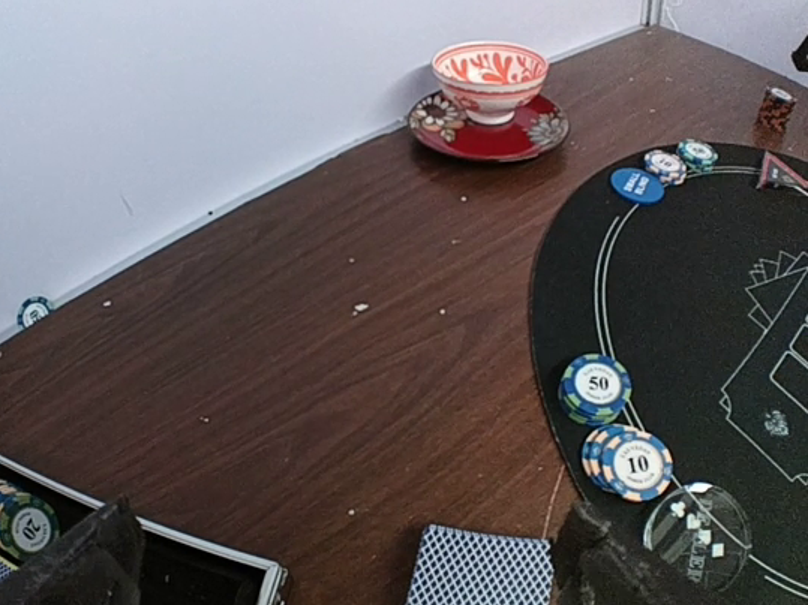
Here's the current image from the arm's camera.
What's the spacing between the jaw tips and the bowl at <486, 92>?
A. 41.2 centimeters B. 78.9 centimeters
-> A.
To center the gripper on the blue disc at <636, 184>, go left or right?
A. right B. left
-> A.
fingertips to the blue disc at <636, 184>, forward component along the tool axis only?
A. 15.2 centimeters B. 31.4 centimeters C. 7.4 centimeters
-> B.
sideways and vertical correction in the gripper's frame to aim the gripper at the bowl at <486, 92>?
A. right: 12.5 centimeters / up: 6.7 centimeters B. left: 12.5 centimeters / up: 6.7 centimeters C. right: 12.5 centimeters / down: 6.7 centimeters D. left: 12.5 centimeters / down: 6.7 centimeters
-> A.
